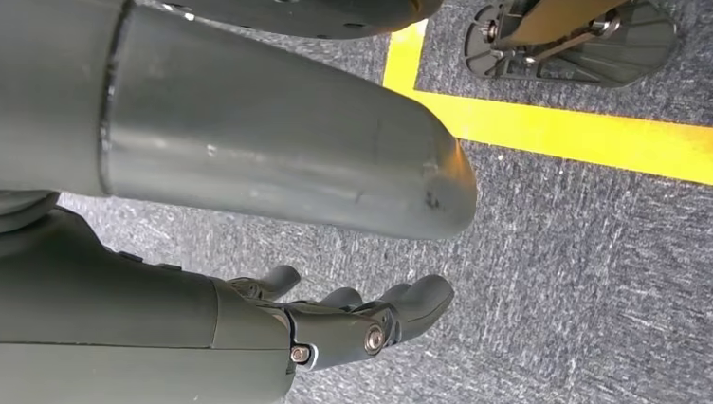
Measured from the camera, pixel column 652, row 253 is 0.509 m away.
From the camera's viewpoint, the closer of pixel column 197, row 243 and pixel column 685, row 374 is pixel column 685, row 374.
In camera coordinates, pixel column 573, row 328 has a depth of 0.560 m.
